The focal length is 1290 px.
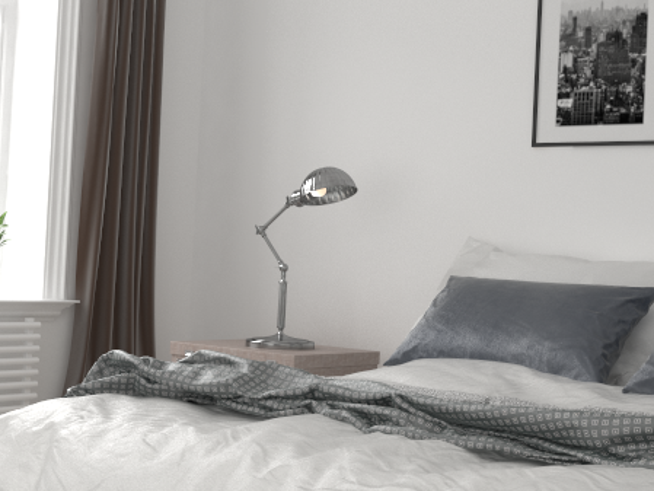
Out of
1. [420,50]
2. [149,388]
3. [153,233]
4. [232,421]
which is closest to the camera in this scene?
[232,421]

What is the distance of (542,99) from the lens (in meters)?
4.86

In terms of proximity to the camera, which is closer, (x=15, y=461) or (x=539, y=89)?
(x=15, y=461)

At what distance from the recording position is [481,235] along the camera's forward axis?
16.5 ft

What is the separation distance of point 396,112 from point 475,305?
48.9 inches

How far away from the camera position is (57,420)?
3107 millimetres

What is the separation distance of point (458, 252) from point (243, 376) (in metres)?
1.96

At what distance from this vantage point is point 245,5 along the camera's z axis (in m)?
5.87

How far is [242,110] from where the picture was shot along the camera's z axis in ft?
19.2

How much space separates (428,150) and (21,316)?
179 centimetres

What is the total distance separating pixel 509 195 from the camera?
4947 millimetres

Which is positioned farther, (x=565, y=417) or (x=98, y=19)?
(x=98, y=19)

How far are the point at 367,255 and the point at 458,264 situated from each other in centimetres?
63

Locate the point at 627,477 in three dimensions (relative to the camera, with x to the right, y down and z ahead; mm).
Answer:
(556, 429, 2401)

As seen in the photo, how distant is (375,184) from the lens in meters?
5.36

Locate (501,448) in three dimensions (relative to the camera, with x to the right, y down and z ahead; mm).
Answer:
(366, 424, 2711)

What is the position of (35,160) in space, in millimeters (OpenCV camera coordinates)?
(-1234, -358, 5468)

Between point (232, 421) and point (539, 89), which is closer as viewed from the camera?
point (232, 421)

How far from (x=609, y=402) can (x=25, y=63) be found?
3.07 m

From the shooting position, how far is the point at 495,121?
16.4 ft

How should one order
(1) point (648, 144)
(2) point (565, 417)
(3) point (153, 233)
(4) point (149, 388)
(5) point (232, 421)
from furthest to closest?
1. (3) point (153, 233)
2. (1) point (648, 144)
3. (4) point (149, 388)
4. (5) point (232, 421)
5. (2) point (565, 417)

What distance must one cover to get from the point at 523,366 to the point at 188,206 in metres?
2.36

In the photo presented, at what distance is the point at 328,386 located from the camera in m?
3.11
